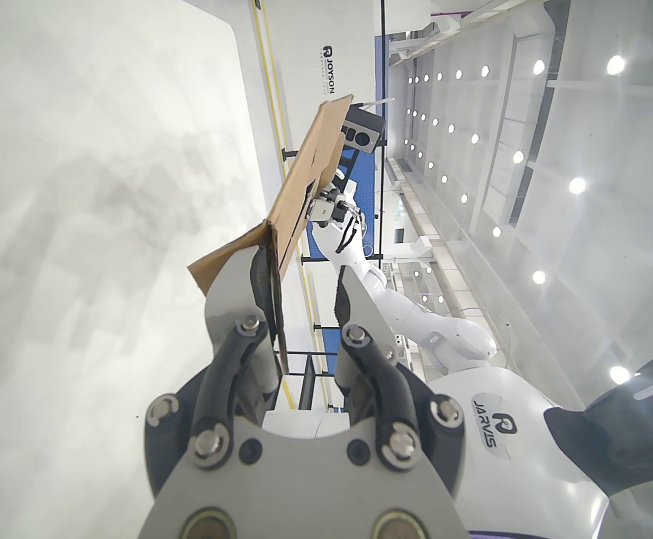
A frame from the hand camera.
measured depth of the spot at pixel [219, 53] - 44 centimetres
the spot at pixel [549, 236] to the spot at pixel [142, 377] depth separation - 331 centimetres
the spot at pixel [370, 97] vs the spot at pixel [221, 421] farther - The spot at pixel [370, 97]
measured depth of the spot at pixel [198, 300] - 39 centimetres
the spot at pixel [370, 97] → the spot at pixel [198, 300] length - 287 centimetres
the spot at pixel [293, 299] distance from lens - 318 centimetres
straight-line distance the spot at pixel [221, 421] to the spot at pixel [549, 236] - 473 centimetres
